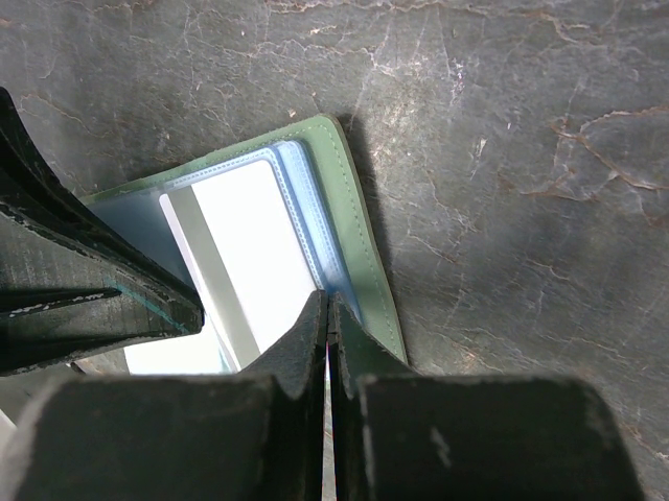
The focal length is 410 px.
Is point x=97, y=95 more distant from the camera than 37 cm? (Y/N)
N

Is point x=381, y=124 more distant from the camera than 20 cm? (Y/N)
N

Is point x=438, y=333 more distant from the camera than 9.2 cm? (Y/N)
Y

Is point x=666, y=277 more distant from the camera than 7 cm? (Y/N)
Y

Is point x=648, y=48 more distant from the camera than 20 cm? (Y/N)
N

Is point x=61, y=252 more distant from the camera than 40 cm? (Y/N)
N

